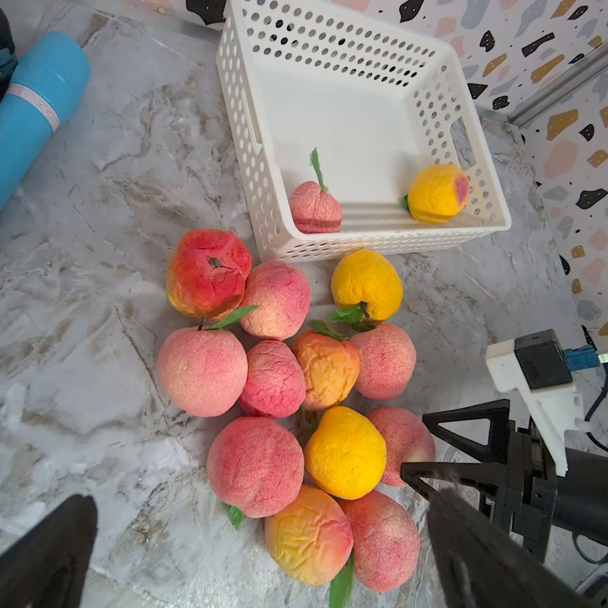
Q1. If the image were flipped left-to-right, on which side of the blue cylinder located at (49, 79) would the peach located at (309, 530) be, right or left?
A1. left

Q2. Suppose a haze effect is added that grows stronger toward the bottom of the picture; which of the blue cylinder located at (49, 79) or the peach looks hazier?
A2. the peach

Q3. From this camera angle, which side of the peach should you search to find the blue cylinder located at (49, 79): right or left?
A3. left

